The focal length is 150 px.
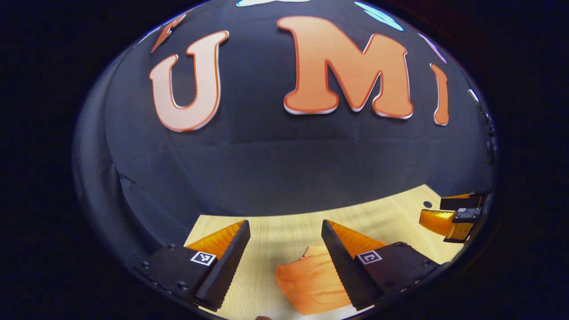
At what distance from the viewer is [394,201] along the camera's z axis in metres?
0.47

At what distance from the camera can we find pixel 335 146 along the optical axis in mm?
356

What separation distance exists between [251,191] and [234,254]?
34.6 centimetres

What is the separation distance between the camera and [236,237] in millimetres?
108

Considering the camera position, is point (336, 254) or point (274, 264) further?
point (274, 264)

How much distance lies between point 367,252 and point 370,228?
44.3 centimetres

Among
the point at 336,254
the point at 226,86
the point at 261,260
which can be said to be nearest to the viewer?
the point at 336,254

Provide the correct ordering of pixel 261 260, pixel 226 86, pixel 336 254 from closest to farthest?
pixel 336 254 < pixel 226 86 < pixel 261 260

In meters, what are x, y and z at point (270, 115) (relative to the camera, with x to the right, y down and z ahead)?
(-0.033, -0.126, 0.310)

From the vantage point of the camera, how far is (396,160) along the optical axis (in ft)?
1.31

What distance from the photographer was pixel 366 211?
0.47 metres

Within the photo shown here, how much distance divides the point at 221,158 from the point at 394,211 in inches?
26.12

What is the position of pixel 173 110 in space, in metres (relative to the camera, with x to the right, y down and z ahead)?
(-0.288, -0.158, 0.258)

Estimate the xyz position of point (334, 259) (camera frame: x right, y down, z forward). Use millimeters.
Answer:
(44, 96, 93)

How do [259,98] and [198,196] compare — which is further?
[198,196]

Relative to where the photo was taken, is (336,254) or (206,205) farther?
(206,205)

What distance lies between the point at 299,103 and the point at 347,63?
174 mm

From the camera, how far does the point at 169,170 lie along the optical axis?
0.36m

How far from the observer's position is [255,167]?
38.3 cm

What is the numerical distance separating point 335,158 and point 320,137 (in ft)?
0.27

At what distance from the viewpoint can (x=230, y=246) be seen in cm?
9.1

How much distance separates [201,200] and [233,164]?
0.22 metres

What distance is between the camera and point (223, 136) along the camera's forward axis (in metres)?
0.33
